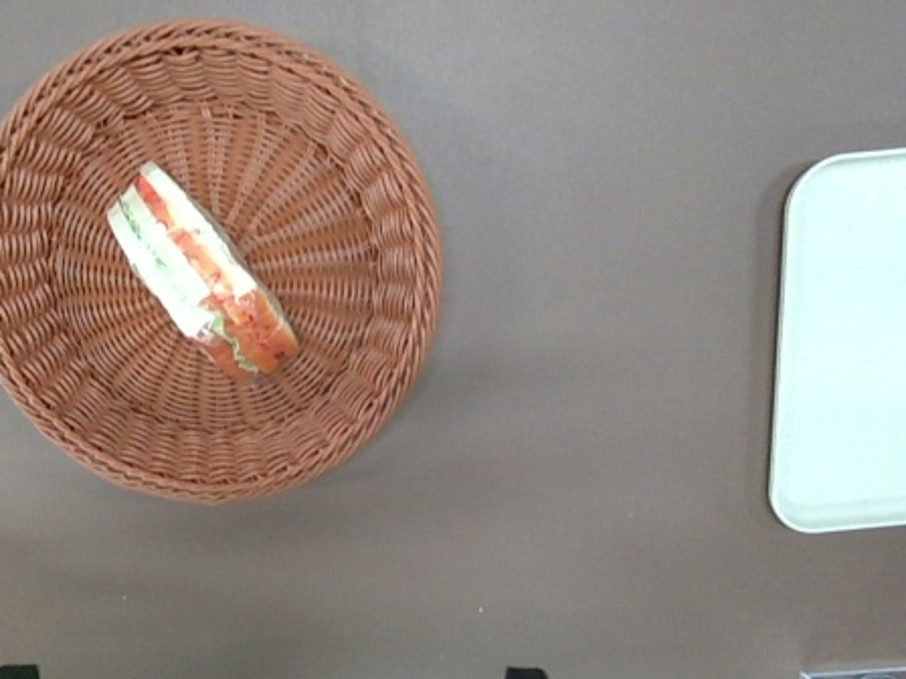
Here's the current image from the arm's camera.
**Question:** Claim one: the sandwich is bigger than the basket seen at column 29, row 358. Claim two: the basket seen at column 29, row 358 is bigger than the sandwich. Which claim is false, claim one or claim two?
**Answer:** Claim one.

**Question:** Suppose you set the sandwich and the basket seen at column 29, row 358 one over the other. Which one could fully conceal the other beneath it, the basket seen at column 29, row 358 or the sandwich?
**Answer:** The basket.

